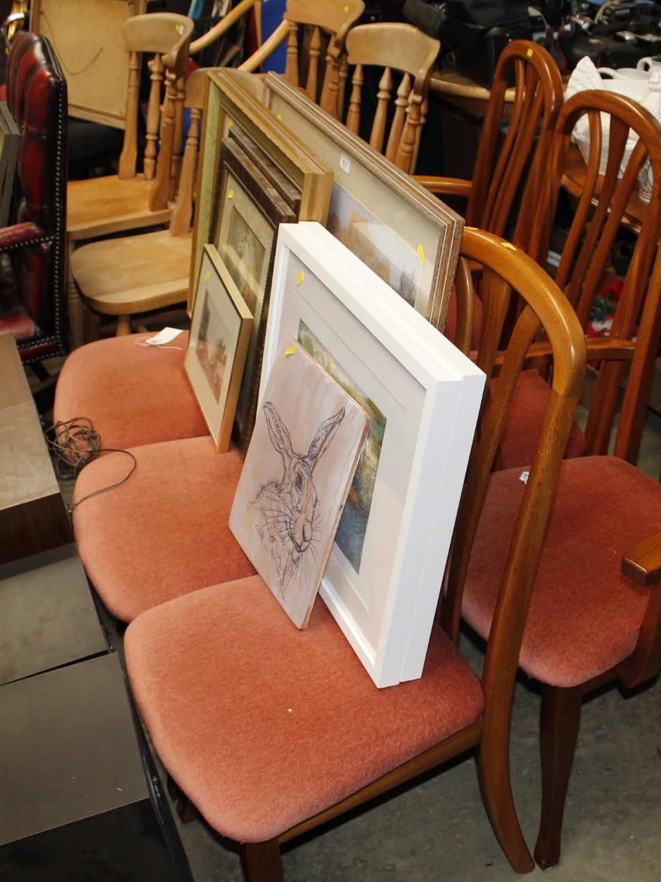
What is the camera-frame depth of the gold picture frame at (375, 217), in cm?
136.1
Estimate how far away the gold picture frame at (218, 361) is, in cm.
178.6
